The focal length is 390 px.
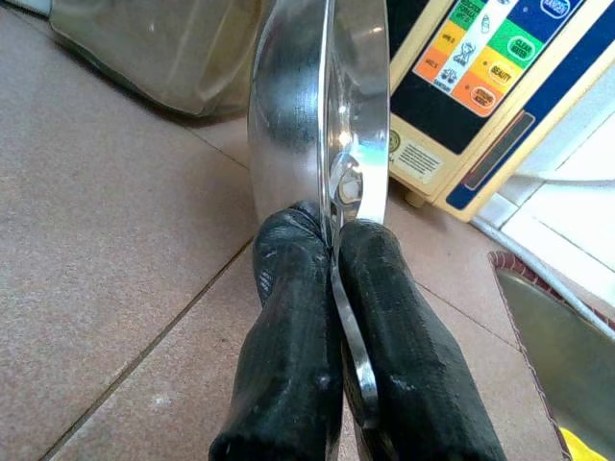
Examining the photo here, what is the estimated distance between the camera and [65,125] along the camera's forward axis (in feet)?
0.610

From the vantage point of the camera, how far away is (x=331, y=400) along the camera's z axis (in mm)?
56

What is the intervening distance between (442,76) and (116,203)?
0.239 metres

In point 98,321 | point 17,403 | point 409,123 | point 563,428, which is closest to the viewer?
point 17,403

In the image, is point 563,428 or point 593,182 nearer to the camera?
point 563,428

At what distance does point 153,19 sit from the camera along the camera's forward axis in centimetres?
21.0

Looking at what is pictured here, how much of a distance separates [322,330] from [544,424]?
8.11 inches

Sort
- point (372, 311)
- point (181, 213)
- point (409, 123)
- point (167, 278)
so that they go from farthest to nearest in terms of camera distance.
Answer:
point (409, 123)
point (181, 213)
point (167, 278)
point (372, 311)

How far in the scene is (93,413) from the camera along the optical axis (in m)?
0.100

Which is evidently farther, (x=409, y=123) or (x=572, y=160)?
(x=572, y=160)

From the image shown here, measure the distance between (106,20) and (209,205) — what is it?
0.126 meters

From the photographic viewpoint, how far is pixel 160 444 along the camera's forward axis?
10.2 cm

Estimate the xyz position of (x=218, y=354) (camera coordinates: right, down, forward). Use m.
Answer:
(-0.032, 0.043, 0.132)

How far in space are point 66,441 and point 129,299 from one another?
47 mm

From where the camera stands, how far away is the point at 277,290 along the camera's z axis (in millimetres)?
70

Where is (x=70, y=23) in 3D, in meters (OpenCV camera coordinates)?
(-0.140, -0.121, 0.224)

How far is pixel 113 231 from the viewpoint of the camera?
0.149 metres

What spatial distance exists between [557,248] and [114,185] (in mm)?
511

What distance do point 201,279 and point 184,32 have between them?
0.143 m

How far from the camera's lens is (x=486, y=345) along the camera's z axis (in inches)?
9.33

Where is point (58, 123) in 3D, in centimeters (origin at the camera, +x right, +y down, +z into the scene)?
(-12.1, -5.1, 18.4)

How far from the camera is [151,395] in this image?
0.110 m

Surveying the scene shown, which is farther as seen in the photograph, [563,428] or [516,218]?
[516,218]
